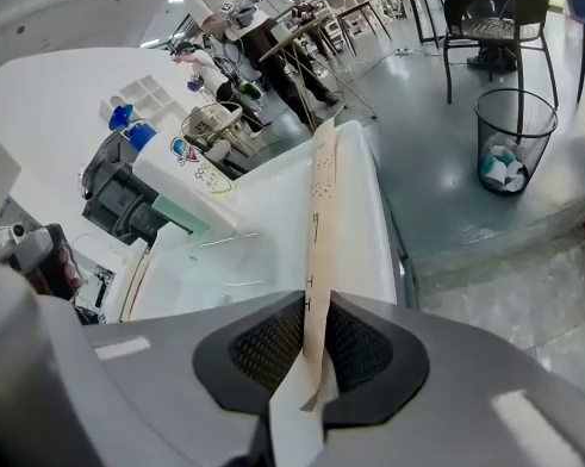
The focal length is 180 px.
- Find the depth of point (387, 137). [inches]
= 29.8
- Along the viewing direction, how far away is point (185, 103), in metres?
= 2.311
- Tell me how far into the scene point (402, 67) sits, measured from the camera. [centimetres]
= 95.7
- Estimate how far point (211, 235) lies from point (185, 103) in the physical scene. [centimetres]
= 335.3
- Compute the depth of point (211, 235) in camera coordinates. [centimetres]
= 28.9
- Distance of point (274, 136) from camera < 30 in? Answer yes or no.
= No
